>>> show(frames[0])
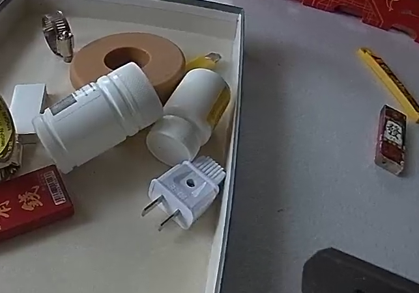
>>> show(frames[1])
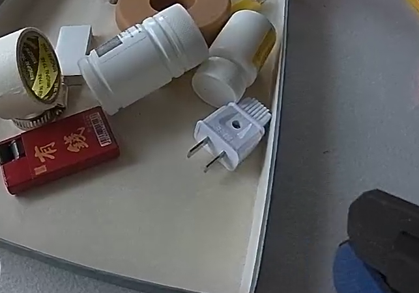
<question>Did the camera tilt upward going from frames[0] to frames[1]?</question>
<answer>no</answer>
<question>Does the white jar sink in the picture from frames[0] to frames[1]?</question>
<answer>no</answer>
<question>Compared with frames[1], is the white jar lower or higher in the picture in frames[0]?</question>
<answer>lower</answer>
